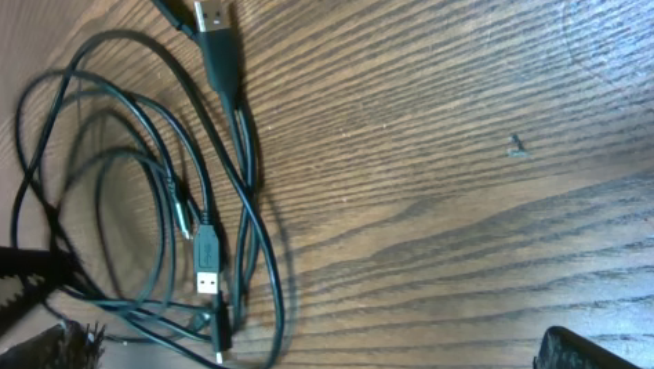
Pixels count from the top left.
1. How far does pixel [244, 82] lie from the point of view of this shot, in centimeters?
21.2
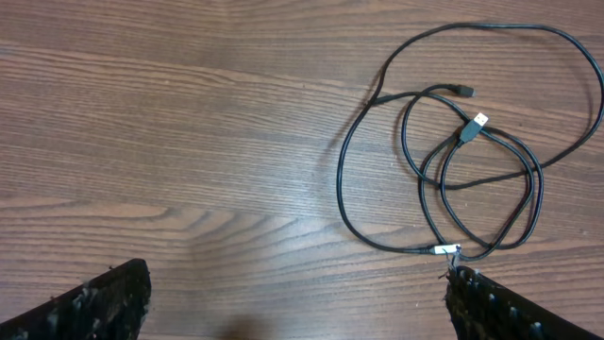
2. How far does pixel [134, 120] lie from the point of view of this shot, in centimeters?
32.9
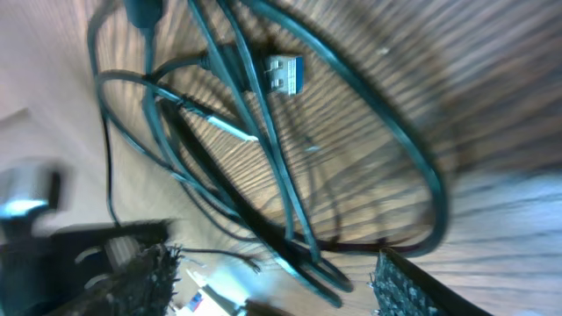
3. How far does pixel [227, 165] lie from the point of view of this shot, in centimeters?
18.9
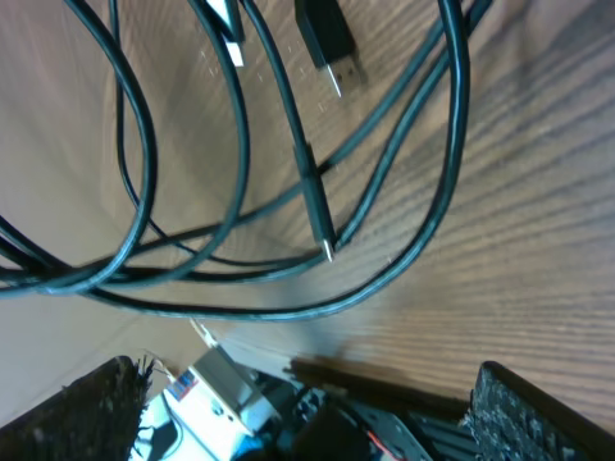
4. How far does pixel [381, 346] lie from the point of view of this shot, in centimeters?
32.7
